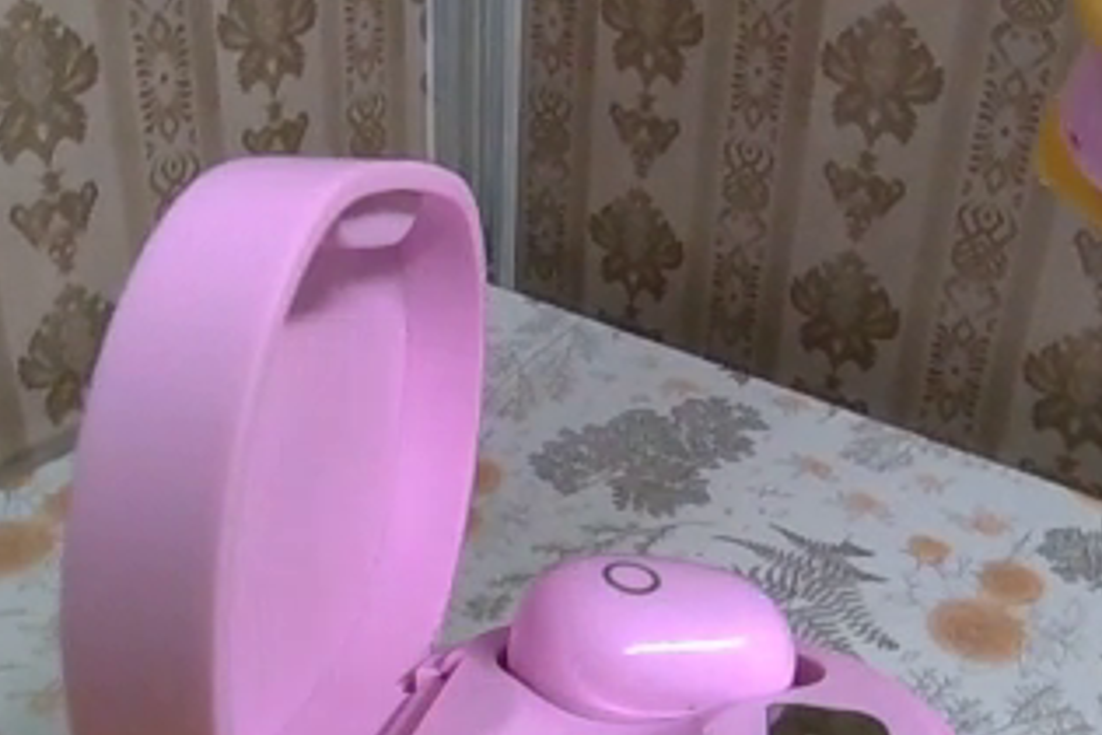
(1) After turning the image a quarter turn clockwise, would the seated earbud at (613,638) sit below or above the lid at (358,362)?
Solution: below
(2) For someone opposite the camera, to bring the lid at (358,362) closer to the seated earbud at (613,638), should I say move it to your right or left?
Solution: left
